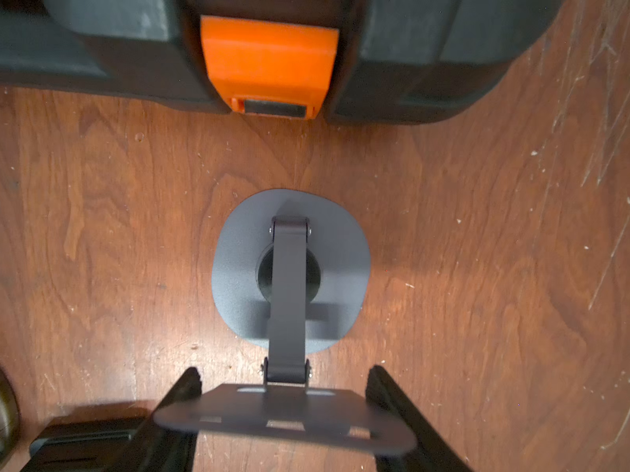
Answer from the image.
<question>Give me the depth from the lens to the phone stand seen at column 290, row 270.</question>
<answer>115 millimeters</answer>
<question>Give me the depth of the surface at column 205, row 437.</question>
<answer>150 millimeters</answer>
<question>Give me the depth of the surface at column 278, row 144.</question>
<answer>132 millimeters</answer>
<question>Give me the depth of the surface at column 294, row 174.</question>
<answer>135 millimeters</answer>
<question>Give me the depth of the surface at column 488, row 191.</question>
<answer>148 millimeters</answer>
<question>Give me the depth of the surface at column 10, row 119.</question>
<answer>117 millimeters</answer>
